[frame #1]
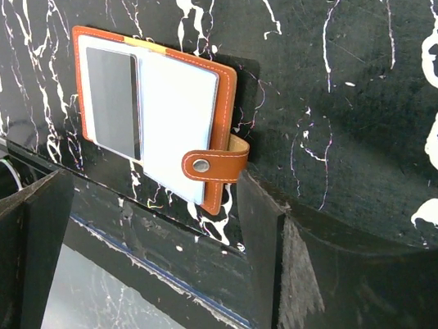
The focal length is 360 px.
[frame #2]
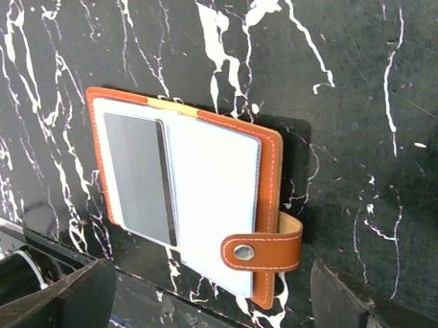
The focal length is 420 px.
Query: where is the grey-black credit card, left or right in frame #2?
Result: Left
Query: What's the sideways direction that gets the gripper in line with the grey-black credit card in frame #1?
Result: Left
